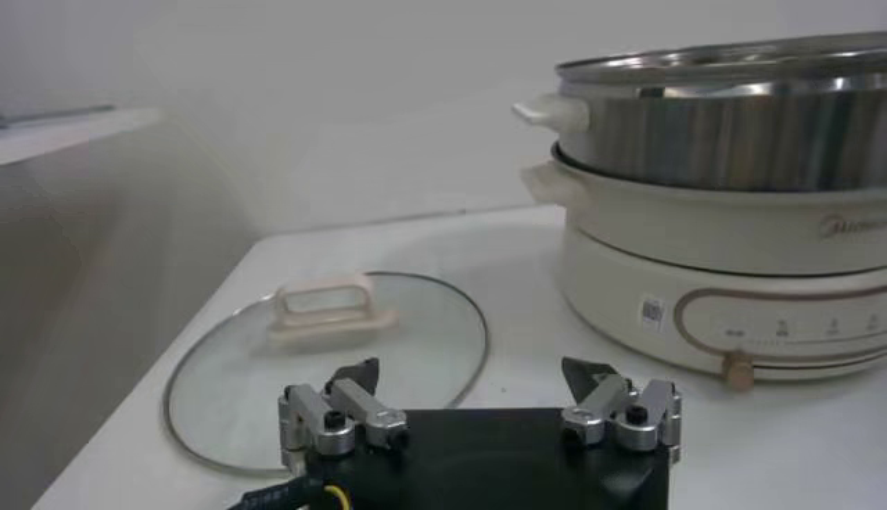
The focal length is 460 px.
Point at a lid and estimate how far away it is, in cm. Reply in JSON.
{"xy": [398, 318], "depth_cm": 46.1}
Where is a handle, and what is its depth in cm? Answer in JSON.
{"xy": [297, 324], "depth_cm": 41.4}
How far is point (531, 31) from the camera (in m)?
0.63
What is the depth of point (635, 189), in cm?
30.4
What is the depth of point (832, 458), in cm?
27.2
